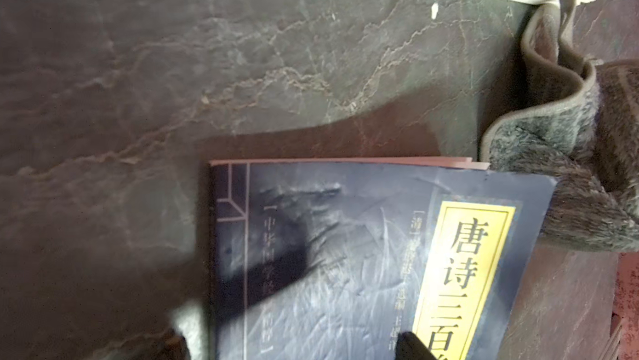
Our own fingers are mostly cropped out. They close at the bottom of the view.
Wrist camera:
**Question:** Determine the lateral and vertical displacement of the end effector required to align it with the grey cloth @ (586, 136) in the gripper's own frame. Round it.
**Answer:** To center the grey cloth @ (586, 136) on the tool axis, the gripper moves 18 cm right and 2 cm up.

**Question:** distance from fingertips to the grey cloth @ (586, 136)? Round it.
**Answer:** The grey cloth @ (586, 136) is 21 cm away.

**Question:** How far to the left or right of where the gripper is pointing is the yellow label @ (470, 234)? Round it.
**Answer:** It comes to 7 cm right.

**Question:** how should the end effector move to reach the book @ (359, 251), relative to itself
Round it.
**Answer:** The fingertips need to go 2 cm right, 1 cm up and 3 cm forward.

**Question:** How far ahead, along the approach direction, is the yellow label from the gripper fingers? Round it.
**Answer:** Around 4 cm to go.

